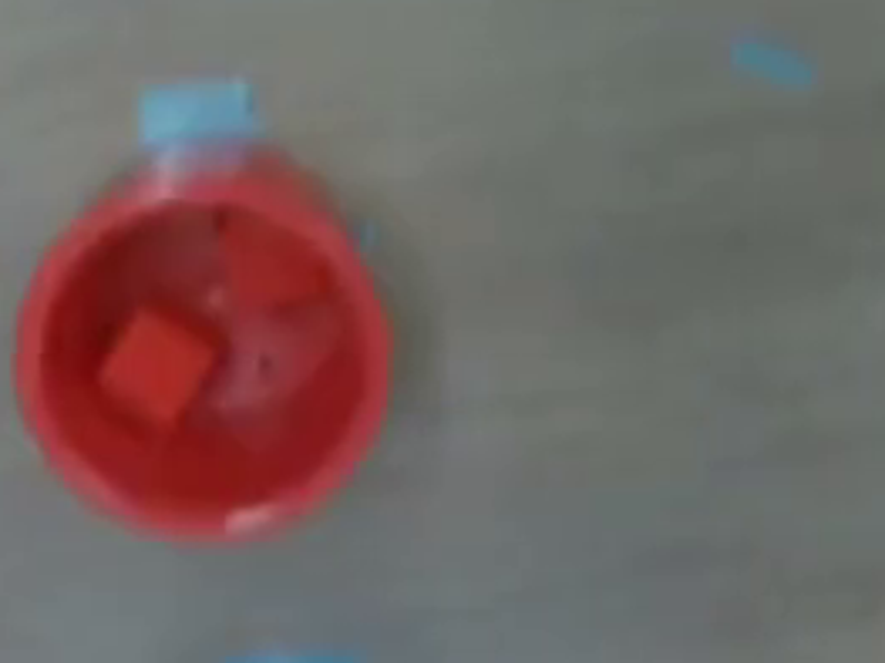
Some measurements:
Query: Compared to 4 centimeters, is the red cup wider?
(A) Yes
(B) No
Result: (A) Yes
